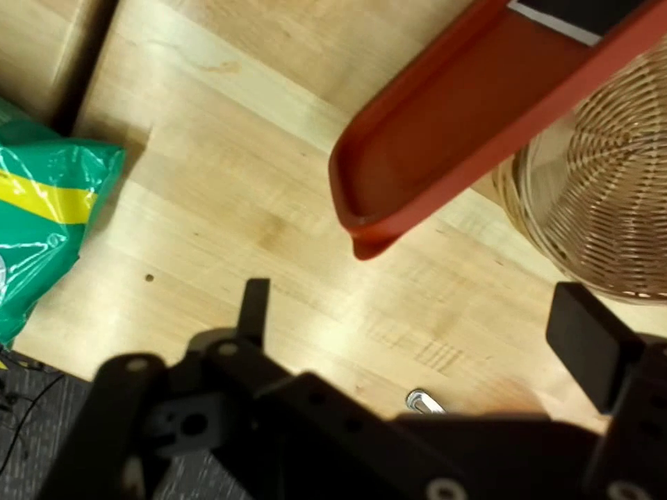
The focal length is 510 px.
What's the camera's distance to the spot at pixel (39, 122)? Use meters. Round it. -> 0.29 m or so.
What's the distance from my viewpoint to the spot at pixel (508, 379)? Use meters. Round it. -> Estimated at 0.40 m.
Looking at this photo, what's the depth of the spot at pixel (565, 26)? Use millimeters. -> 208 mm from the camera.
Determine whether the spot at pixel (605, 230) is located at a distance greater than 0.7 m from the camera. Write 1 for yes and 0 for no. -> 0
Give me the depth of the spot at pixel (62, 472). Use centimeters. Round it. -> Looks like 8 cm.
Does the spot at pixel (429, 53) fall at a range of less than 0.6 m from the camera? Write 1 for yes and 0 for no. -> 1
